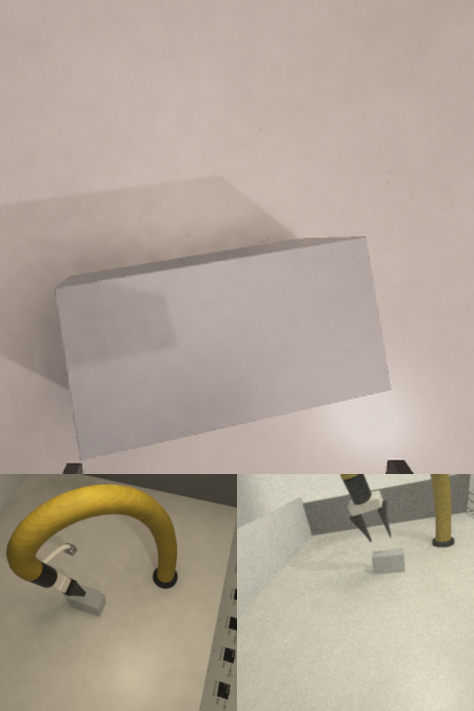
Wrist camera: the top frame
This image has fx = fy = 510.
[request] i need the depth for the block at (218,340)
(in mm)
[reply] Looks like 181 millimetres.
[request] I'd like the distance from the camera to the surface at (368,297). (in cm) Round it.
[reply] The surface at (368,297) sits about 20 centimetres away.
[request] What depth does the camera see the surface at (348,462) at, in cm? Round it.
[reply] It's about 27 centimetres away.
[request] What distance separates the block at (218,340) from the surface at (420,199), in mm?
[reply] Looks like 154 millimetres.
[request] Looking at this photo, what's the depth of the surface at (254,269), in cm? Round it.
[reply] Maybe 18 centimetres.
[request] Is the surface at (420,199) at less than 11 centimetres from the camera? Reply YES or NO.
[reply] NO.
